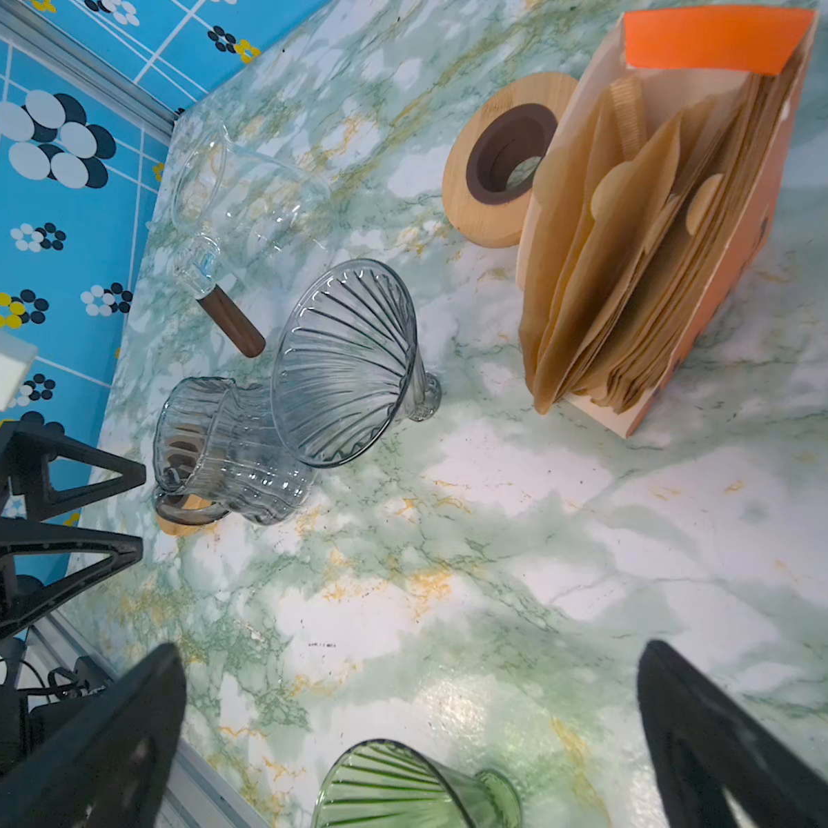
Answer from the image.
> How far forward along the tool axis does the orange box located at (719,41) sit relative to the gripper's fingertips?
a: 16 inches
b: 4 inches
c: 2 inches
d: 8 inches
b
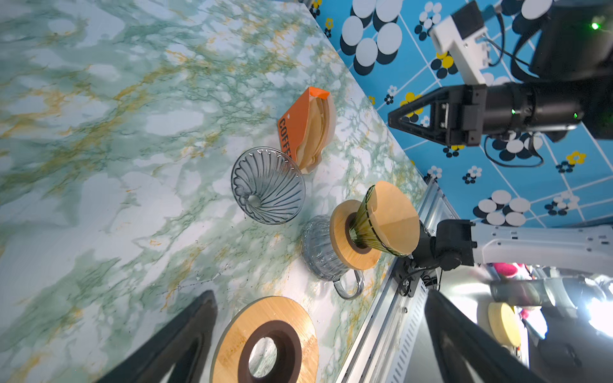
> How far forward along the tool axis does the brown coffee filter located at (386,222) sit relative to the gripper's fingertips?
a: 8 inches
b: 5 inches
a
